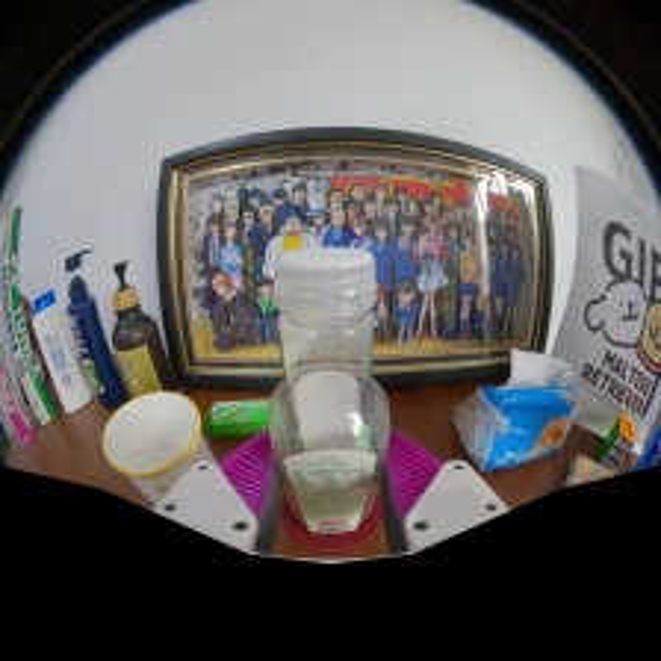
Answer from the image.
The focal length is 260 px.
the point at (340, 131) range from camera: 0.244 m
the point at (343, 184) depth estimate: 0.287 m
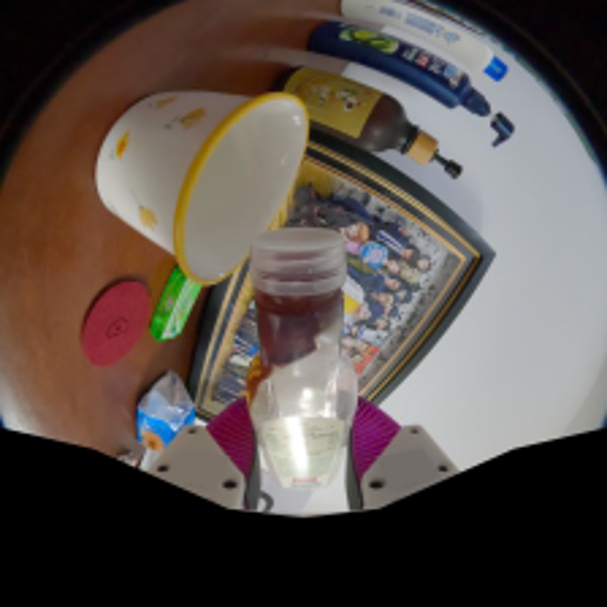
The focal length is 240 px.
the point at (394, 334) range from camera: 0.358 m
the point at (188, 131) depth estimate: 0.054 m
